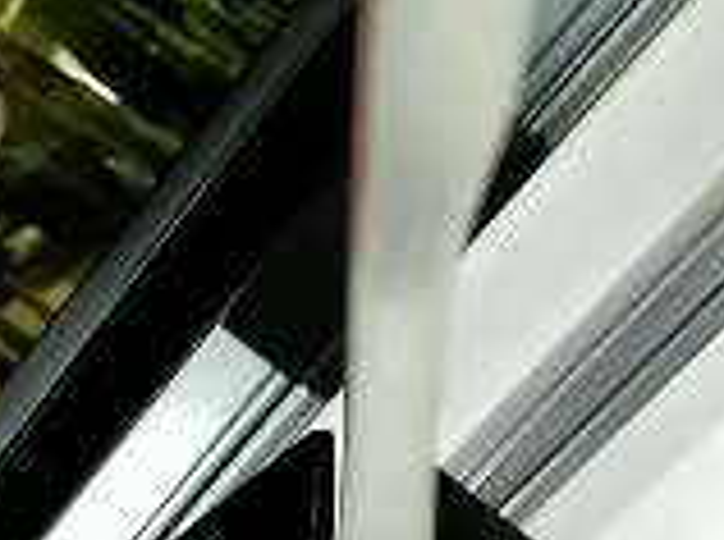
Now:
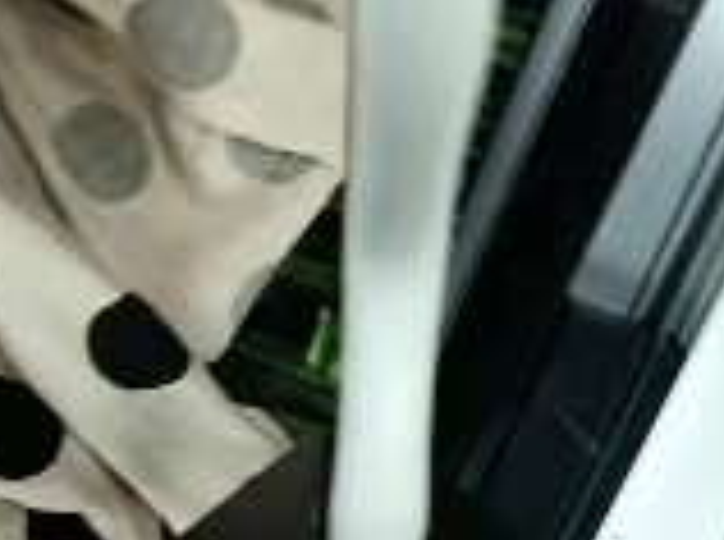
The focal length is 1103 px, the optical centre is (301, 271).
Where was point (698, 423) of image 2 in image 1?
[526, 232]
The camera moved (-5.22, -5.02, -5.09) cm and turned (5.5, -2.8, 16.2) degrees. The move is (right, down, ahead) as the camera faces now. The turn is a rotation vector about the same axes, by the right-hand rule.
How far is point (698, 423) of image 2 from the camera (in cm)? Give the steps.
Match in image 1: (526, 232)
Lens distortion: small
Without the rotation = (526, 232) rotated by (-5.5, 2.8, -16.2) degrees = (577, 267)
Shift in y = 267 - 423 = -156 px
Pixels from centre = 267 - 271 = -4 px
Depth = (focal length · move down - pixels from centre · move ahead) / shift = (1103 · (-5.02) - (-4) · (-5.09)) / (-156) = (-5537.06 - 20.36) / (-156) = -5557.42 / (-156) = 35.6 cm
